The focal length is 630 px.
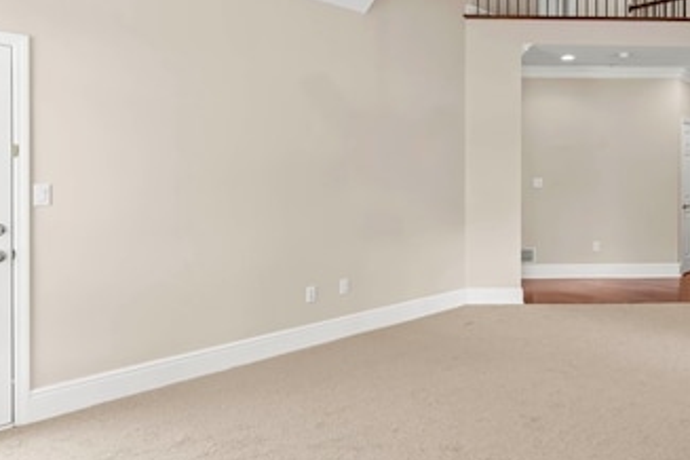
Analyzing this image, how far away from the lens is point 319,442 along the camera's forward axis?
329 cm

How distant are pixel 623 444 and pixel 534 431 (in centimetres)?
45

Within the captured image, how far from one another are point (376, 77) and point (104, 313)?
273cm

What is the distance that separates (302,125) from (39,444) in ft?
8.37

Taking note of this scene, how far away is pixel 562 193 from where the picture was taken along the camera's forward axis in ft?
25.2

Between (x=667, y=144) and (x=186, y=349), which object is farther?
(x=667, y=144)

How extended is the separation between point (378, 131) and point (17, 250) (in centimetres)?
274

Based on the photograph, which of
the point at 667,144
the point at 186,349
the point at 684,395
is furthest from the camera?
the point at 667,144

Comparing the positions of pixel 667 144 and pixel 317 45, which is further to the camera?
pixel 667 144

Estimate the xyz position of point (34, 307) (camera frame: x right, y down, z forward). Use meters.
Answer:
(-1.63, 0.40, 3.83)

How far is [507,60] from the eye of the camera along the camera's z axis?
5.98 meters

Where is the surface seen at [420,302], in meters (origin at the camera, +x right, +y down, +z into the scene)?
(0.73, 0.66, 5.80)

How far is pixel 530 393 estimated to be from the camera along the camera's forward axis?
3752mm

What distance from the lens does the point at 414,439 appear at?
10.6ft

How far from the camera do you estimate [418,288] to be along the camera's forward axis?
582 cm

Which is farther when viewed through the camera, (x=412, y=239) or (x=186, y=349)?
(x=412, y=239)

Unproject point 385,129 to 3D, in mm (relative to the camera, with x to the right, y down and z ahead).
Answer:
(373, -876, 5408)

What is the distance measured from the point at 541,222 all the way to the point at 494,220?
1947mm

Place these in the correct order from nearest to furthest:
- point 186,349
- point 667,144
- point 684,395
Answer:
point 684,395 < point 186,349 < point 667,144

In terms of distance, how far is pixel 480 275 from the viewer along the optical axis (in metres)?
6.20

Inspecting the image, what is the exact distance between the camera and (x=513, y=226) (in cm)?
613

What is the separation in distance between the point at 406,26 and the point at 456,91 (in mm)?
864

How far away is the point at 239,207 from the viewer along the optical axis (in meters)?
4.57
